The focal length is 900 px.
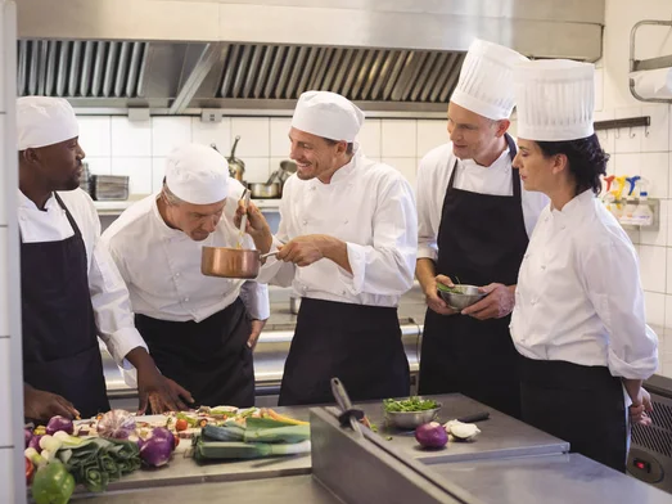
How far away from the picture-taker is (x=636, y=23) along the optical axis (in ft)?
12.8

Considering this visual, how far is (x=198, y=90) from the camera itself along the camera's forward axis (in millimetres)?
4301

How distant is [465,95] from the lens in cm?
303

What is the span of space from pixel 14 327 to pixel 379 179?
5.25 feet

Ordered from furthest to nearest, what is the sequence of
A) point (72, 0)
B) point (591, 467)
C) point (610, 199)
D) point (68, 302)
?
point (610, 199)
point (72, 0)
point (68, 302)
point (591, 467)

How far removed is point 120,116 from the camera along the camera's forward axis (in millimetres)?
4620

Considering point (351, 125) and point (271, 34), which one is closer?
point (351, 125)

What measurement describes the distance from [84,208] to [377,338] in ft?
3.42

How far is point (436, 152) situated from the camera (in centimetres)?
326

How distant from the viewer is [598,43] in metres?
4.42

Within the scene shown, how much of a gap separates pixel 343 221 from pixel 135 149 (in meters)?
2.01

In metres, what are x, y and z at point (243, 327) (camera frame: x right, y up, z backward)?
(-0.34, -0.27, -3.28)

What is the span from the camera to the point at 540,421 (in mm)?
2492

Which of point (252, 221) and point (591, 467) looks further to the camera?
point (252, 221)

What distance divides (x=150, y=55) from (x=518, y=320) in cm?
217

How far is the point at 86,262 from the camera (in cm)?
274

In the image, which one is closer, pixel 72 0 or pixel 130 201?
pixel 72 0

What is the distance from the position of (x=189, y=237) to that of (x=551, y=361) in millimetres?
1272

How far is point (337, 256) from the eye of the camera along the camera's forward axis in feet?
9.22

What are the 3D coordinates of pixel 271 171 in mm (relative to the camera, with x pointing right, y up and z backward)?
(-344, 430, -4834)

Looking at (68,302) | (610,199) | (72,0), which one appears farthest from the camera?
(610,199)

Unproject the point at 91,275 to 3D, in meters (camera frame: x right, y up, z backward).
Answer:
(-0.76, -0.07, -2.80)

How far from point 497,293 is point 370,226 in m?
0.47
